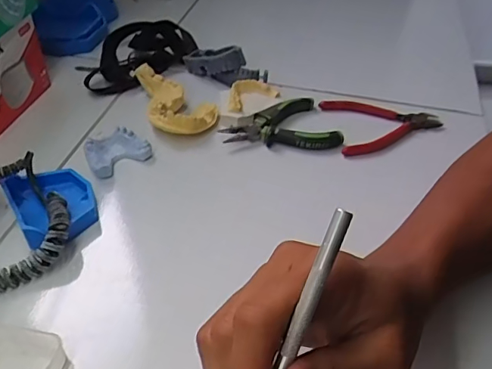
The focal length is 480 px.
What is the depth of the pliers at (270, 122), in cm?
49.5
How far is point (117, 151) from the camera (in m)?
0.450
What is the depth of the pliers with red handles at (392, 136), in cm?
51.7
